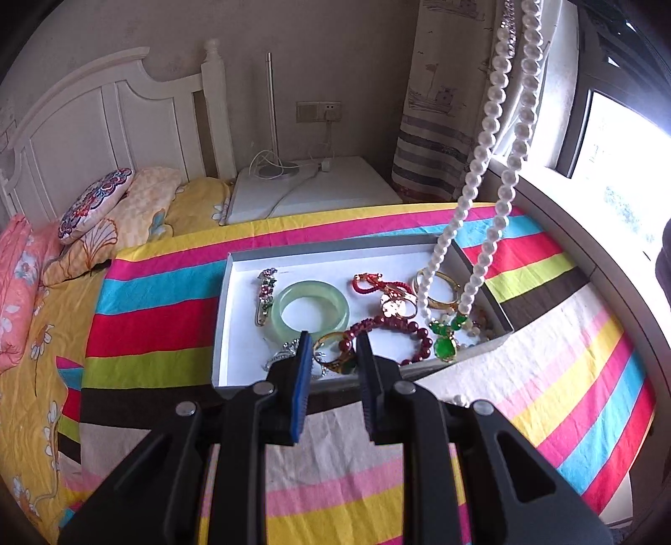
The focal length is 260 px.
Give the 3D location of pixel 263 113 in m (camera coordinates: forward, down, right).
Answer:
(0.815, -0.618, -0.271)

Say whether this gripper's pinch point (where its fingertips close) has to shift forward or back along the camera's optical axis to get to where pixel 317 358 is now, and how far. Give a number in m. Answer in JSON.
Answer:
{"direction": "forward", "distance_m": 0.091}

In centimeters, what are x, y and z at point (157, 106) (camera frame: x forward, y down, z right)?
(62.6, -62.7, -65.1)

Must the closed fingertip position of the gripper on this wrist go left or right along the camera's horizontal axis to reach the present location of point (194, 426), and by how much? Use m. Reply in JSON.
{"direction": "left", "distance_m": 0.040}

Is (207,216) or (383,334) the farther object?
(207,216)

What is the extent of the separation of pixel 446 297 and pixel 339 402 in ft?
0.57

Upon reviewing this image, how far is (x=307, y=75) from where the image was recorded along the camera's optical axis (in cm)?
74.3

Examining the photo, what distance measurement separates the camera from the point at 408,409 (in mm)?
69

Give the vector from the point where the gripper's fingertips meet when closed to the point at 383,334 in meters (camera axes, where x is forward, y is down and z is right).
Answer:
(0.122, 0.024, 0.050)

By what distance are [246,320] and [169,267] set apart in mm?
170

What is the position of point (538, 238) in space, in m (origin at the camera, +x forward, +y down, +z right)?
(0.401, -0.077, 0.414)

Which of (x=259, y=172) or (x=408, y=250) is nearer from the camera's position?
(x=408, y=250)

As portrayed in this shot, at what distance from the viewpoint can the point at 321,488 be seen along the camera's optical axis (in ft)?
0.49

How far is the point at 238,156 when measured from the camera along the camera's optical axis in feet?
2.96

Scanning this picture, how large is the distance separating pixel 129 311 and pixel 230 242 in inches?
7.11

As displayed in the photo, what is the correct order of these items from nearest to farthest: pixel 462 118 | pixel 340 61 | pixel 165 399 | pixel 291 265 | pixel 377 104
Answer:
pixel 165 399, pixel 291 265, pixel 462 118, pixel 340 61, pixel 377 104

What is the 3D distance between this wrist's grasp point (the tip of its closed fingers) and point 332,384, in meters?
0.08

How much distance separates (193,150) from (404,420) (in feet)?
3.50

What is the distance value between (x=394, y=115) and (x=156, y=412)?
3.865 feet

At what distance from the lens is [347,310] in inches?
10.03

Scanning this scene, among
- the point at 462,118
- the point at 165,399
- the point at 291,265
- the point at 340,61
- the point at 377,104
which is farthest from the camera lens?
the point at 377,104

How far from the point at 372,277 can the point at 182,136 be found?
0.93 metres

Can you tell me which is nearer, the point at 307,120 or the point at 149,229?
the point at 149,229

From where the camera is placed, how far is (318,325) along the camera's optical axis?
10.08 inches

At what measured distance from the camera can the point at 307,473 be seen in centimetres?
16.0

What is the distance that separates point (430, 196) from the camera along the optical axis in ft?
2.61

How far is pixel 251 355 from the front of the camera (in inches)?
9.08
